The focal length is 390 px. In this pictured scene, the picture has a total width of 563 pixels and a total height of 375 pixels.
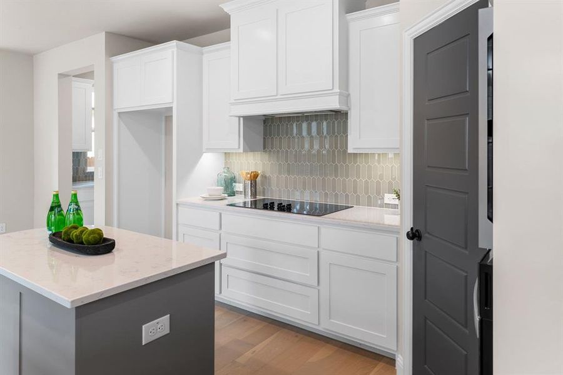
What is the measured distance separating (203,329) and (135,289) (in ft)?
1.41

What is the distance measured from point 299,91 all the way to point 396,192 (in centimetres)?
104

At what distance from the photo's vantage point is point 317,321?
282cm

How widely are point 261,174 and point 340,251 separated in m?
1.41

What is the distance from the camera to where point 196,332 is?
171 cm

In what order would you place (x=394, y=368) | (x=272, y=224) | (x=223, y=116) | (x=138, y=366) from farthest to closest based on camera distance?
(x=223, y=116), (x=272, y=224), (x=394, y=368), (x=138, y=366)

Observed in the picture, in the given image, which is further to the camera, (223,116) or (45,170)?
(45,170)

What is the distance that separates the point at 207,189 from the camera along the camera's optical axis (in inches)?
144

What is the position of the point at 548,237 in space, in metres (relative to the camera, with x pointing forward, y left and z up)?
(0.38, -0.26, -0.05)

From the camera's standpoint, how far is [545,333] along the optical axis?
1.27ft

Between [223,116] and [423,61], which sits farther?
[223,116]

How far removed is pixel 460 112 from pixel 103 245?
66.4 inches

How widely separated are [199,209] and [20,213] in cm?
326

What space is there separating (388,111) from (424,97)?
0.69 meters

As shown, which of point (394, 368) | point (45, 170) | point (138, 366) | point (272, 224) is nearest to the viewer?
point (138, 366)

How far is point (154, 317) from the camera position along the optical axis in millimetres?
1540

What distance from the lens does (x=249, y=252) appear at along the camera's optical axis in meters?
3.14

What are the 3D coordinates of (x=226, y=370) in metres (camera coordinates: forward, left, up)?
(2.42, 0.35, -1.15)

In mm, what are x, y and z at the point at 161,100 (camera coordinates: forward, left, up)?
(3684, 1150, 833)

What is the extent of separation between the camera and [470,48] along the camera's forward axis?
155 centimetres

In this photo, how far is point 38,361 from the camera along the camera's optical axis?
5.00 ft

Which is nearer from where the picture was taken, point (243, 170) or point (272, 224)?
point (272, 224)

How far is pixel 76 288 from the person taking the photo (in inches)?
52.9
